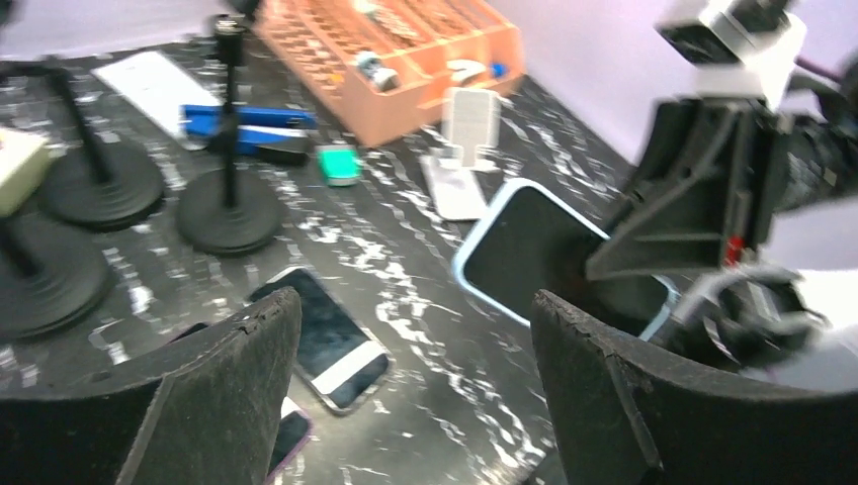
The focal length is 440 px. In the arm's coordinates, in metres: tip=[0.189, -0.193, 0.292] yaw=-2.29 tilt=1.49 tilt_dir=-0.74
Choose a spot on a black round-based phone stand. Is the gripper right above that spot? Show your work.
Black round-based phone stand: pixel (55, 268)
Where the gripper would land: (323, 450)
Gap right in the picture ≈ -0.252 m
Gap up in the picture ≈ 0.129 m
Picture right, in the arm's axes = (cos(yaw), sin(yaw)) = (cos(-2.29), sin(-2.29)) = (-0.659, -0.752)
Picture up, in the arm's axes = (-sin(yaw), cos(yaw)) = (0.752, -0.659)
Move = gap right × picture right + gap up × picture up = -0.252 × (-0.659, -0.752) + 0.129 × (0.752, -0.659) = (0.263, 0.104) m
Target = tip + move = (0.189, -0.193) + (0.263, 0.104) = (0.452, -0.089) m
Distance to move = √(0.263² + 0.104²) = 0.283 m
Lined up (within 0.02 m)? 0.283 ≥ 0.02, so no
